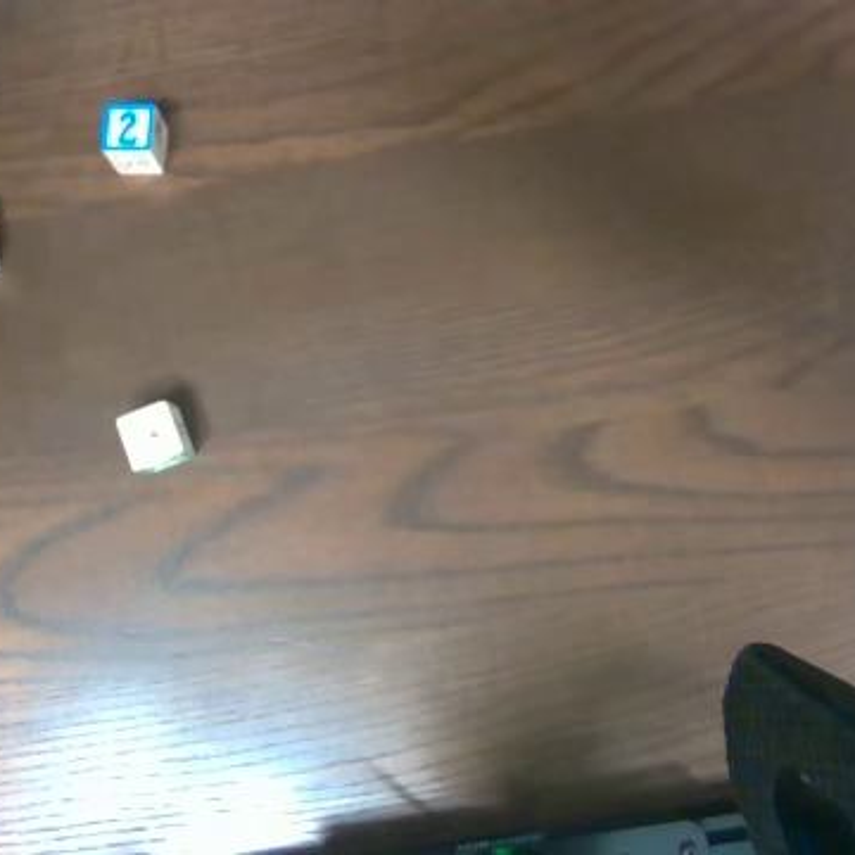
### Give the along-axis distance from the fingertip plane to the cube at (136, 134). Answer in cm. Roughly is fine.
Close to 39 centimeters.

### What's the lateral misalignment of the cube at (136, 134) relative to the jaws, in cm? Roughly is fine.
Roughly 12 centimeters left for the cube at (136, 134).

